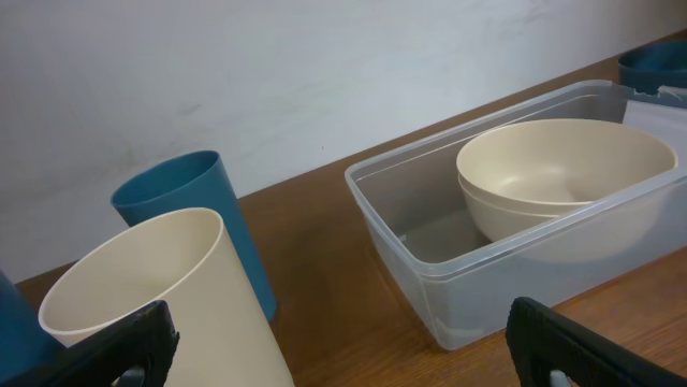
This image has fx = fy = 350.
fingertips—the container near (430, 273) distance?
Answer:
approximately 5.7 in
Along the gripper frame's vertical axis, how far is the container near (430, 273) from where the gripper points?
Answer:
down by 2.9 in
